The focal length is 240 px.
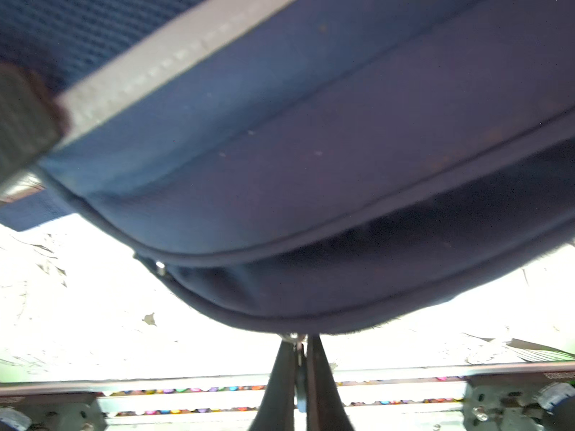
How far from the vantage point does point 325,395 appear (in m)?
0.07

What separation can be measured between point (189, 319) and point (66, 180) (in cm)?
21.5

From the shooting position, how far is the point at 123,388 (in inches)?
11.10

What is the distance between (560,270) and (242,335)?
0.31 m

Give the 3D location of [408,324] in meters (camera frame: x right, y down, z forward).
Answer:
(0.122, 0.103, 0.241)

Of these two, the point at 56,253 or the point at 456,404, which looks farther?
the point at 456,404

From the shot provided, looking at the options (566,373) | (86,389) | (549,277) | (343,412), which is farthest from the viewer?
(86,389)

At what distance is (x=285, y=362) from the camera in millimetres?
78

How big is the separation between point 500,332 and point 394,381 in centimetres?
11.8

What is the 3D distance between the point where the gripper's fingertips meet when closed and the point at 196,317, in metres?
0.18

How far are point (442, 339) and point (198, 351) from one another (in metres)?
0.25

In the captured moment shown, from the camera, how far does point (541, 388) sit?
0.25 meters

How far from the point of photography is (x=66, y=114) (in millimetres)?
57

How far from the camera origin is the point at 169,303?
244 mm

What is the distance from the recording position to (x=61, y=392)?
11.29 inches

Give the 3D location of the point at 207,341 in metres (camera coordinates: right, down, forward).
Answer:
(-0.081, 0.121, 0.257)

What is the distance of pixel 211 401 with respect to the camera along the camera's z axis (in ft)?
0.93

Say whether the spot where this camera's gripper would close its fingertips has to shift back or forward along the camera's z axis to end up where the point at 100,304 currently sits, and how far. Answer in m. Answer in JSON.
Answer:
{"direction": "forward", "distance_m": 0.152}

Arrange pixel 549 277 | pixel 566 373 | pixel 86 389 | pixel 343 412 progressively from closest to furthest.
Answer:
1. pixel 343 412
2. pixel 549 277
3. pixel 566 373
4. pixel 86 389

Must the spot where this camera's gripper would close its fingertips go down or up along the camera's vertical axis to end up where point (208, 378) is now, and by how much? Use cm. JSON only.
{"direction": "down", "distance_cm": 11.8}

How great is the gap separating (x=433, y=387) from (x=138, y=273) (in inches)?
12.86

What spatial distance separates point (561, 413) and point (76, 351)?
49.3 cm

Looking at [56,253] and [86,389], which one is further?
[86,389]

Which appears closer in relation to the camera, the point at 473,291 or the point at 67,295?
the point at 473,291

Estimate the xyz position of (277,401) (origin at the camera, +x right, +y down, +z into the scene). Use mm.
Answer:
(-2, 45, 65)

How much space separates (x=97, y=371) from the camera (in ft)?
0.91

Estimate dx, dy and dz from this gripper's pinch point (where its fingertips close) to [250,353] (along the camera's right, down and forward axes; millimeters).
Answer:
(-41, 86, 164)
